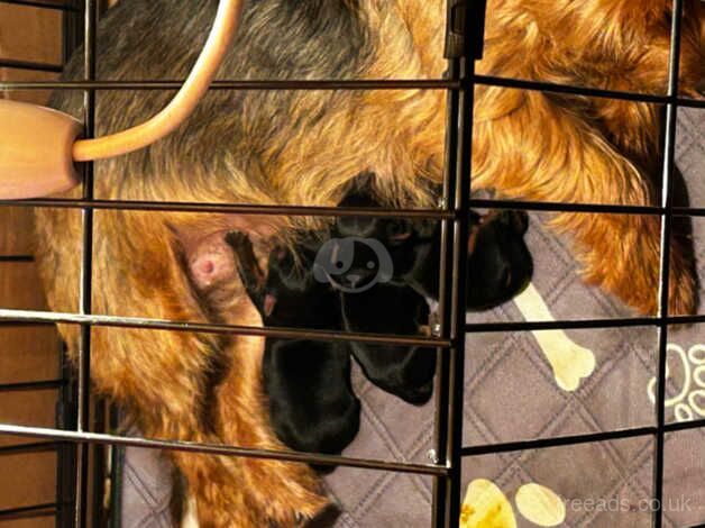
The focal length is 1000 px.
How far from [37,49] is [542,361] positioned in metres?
0.72

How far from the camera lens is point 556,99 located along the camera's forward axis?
3.52ft

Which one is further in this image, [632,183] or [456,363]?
[632,183]

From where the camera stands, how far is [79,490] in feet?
1.25

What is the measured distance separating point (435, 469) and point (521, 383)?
85cm

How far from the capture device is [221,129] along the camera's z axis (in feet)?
3.82

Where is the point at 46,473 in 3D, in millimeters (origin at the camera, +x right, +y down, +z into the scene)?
(-390, 267, 1273)

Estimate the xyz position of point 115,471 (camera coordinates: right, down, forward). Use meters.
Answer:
(-0.31, 0.27, 1.30)

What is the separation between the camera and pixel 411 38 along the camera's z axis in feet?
3.57

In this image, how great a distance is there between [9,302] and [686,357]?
0.82m

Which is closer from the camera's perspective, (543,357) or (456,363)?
(456,363)

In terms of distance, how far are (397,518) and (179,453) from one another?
0.28m

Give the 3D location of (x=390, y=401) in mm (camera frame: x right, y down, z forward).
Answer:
(44, 160, 1160)

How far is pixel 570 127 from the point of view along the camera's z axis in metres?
1.08

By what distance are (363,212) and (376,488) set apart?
94 centimetres

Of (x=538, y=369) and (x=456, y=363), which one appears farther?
(x=538, y=369)

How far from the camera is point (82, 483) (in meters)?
0.38

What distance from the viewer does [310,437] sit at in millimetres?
1185

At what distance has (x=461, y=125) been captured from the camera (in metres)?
0.29

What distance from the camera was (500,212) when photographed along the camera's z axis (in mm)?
1091

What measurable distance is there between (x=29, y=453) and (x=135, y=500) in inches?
5.8
